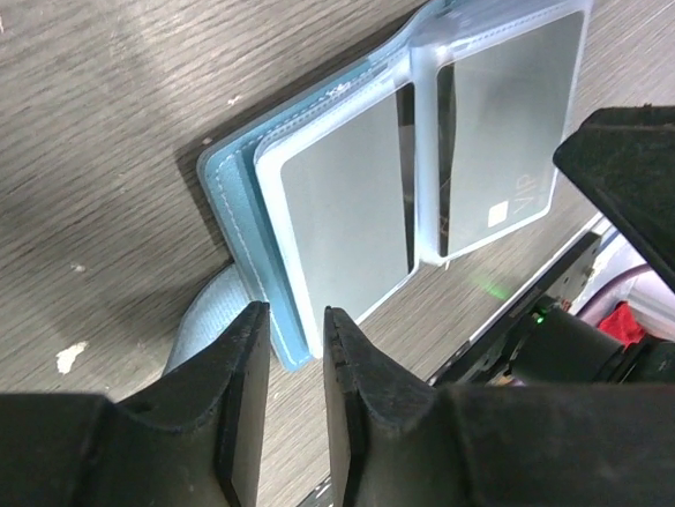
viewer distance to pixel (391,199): 16.7cm.
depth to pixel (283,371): 20.2cm.
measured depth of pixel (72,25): 9.2cm.
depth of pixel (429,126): 16.0cm.
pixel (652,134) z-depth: 13.6cm.
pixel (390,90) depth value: 14.5cm.
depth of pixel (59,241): 11.0cm.
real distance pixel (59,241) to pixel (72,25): 4.7cm.
